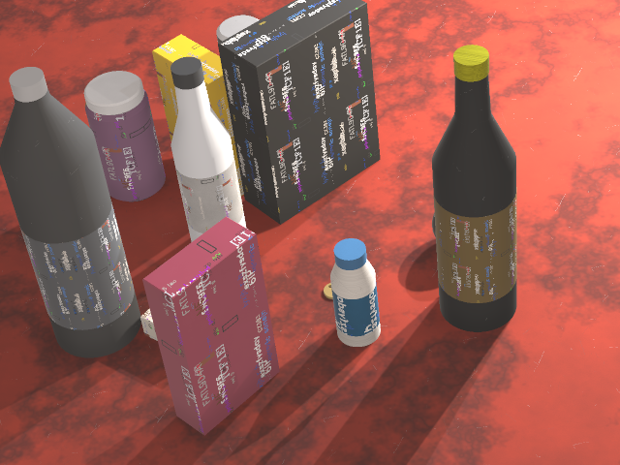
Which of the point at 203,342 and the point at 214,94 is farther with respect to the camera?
the point at 214,94

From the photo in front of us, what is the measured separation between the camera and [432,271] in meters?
1.432

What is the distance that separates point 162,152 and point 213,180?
0.235 metres

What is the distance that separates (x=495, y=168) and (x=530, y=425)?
0.237 m

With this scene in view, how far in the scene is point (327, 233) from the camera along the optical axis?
1.490m

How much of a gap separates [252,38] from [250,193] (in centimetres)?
19.3

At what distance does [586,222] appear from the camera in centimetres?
146.4

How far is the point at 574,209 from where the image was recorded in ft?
4.854

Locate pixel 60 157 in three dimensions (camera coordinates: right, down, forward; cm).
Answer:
(-21.9, -6.6, 123.4)

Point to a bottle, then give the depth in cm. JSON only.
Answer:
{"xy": [202, 154], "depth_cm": 138.0}

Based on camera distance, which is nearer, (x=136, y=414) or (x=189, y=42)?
(x=136, y=414)

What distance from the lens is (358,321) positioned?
52.80 inches

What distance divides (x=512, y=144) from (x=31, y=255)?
22.09 inches

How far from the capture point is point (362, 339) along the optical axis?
4.458ft

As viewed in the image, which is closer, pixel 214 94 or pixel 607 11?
pixel 214 94

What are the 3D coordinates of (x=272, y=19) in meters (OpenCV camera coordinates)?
(-0.038, -0.216, 1.426)

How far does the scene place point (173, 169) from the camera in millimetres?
1597

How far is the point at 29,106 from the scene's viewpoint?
121.7cm
